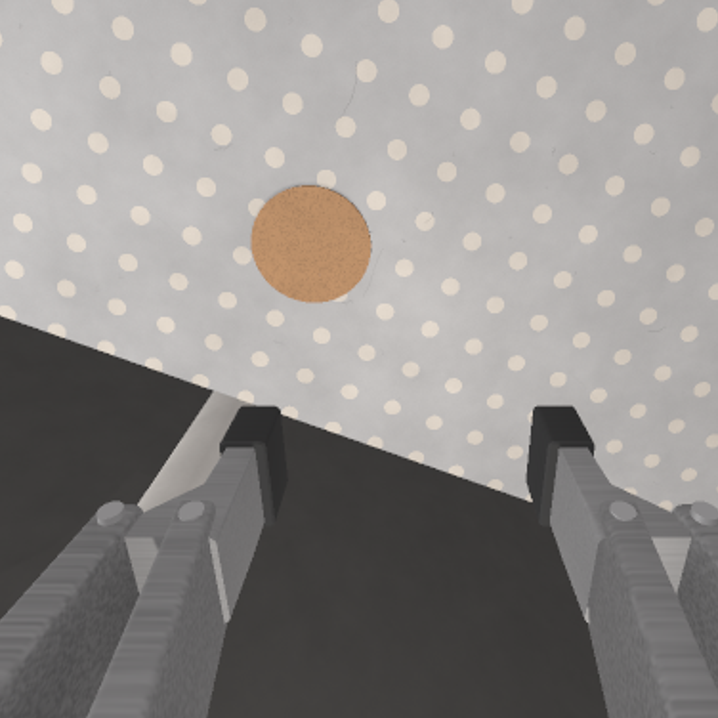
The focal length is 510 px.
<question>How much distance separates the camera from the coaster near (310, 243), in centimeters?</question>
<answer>39.9 cm</answer>
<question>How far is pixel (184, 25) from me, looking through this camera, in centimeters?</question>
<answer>34.1 cm</answer>
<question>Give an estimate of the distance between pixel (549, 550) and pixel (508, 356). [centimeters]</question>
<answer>74.6 cm</answer>
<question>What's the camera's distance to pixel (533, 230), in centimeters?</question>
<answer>38.4 cm</answer>
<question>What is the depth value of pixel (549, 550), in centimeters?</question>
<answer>102.9 cm</answer>
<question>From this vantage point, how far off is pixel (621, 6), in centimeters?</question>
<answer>31.0 cm</answer>
